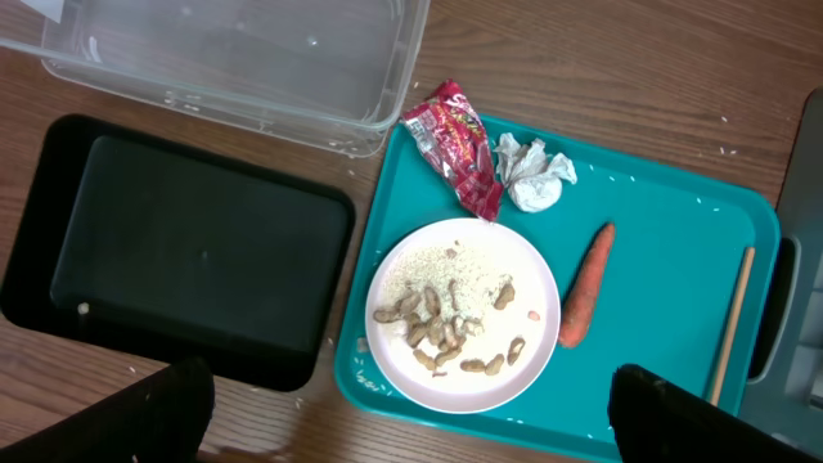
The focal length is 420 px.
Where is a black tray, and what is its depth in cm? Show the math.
Pixel: (178, 239)
Opposite edges: (149, 356), (207, 153)
Span in pixels = sqrt((207 - 149)^2 + (356 - 153)^2) = 211 px
Actual span ≈ 19.8 cm
Distance = focal length * actual span / span in pixels = 420 * 19.8 / 211 = 39.4 cm
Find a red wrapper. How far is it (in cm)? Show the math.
Pixel: (444, 126)
Opposite edges: (427, 99), (498, 212)
Span in pixels = sqrt((498 - 427)^2 + (212 - 99)^2) = 133 px
Actual span ≈ 12.2 cm
Distance = focal length * actual span / span in pixels = 420 * 12.2 / 133 = 38.5 cm
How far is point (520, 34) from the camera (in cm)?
41.8
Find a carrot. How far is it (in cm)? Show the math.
Pixel: (579, 310)
Opposite edges: (567, 347), (601, 229)
Span in pixels = sqrt((601 - 567)^2 + (347 - 229)^2) = 123 px
Actual span ≈ 12.2 cm
Distance = focal length * actual span / span in pixels = 420 * 12.2 / 123 = 41.7 cm
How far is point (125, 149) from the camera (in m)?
0.390
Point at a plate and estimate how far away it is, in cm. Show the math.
Pixel: (486, 392)
Opposite edges: (462, 219), (462, 413)
Span in pixels = 413 - 219 = 194 px
Actual span ≈ 18.5 cm
Distance = focal length * actual span / span in pixels = 420 * 18.5 / 194 = 40.1 cm
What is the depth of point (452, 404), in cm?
40.0
